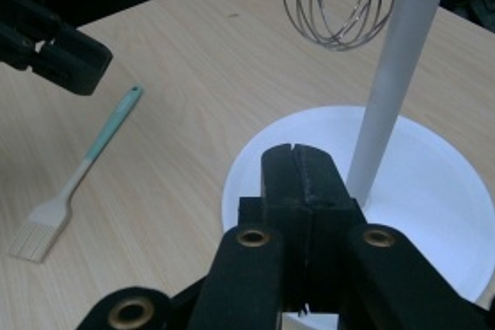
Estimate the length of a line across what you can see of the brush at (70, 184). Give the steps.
Real size ≈ 19.6 cm
Edge pixels: (21, 258), (136, 87)
Apparent size = sqrt((136 - 21)^2 + (258 - 87)^2) = 206 px
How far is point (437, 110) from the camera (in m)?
0.375
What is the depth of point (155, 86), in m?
0.420
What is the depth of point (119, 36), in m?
0.487
